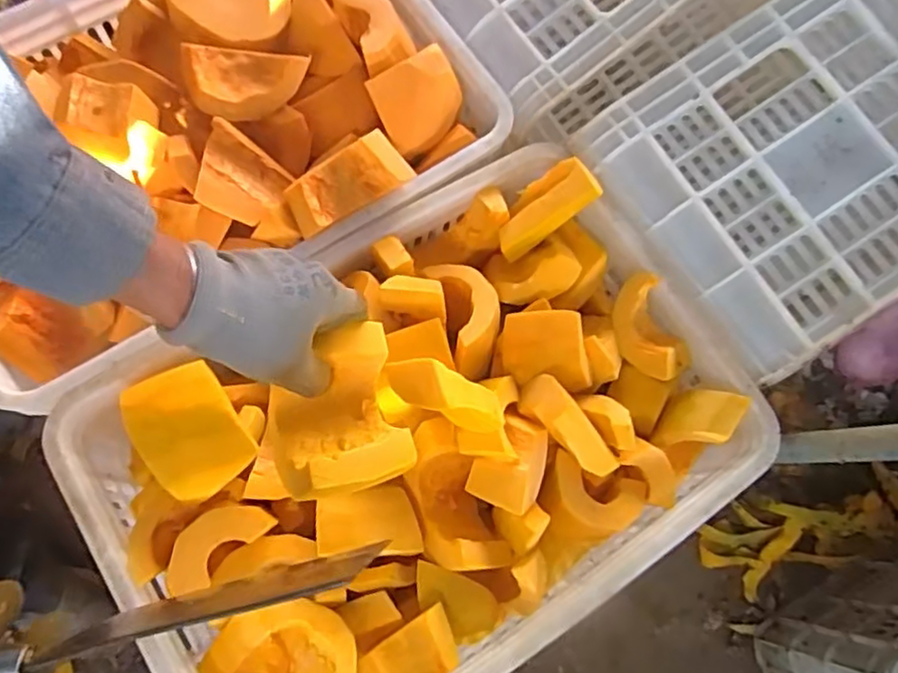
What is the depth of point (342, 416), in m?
0.407
